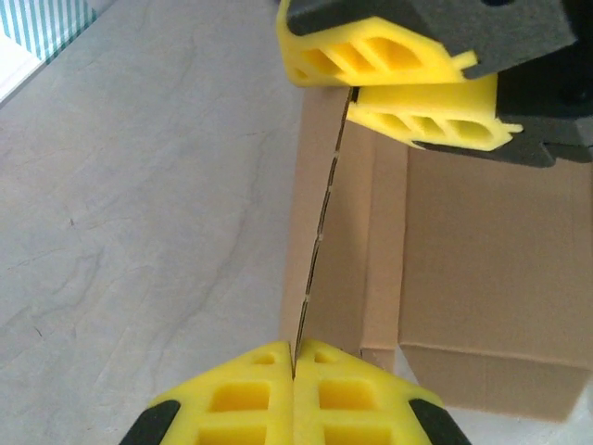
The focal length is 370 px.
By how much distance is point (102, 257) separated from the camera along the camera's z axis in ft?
1.187

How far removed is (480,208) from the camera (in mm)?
277

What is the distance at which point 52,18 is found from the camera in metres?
0.403

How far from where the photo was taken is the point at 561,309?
0.258 meters

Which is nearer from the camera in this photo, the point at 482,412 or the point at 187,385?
the point at 187,385

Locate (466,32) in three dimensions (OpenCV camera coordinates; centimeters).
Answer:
(2.6, -2.8, 5.3)

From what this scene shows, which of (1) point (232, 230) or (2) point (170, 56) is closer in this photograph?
(1) point (232, 230)

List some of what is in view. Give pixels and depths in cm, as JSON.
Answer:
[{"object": "tabletop", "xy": [140, 185], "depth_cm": 36.8}, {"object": "paper box", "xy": [482, 269], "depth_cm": 26.8}]

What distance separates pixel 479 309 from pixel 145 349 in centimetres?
28.5

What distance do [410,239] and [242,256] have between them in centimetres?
14.7

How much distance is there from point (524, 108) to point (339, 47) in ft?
0.121

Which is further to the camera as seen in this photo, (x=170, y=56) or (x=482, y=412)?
(x=170, y=56)

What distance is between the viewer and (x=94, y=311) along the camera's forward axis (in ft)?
1.156

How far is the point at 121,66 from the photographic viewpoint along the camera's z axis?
0.403 m

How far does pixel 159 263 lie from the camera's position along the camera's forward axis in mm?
347

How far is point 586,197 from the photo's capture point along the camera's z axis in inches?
10.71

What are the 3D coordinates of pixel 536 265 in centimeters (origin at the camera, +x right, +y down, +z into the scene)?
(18.1, 3.1, 26.5)

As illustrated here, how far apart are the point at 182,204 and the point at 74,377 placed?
0.638 ft
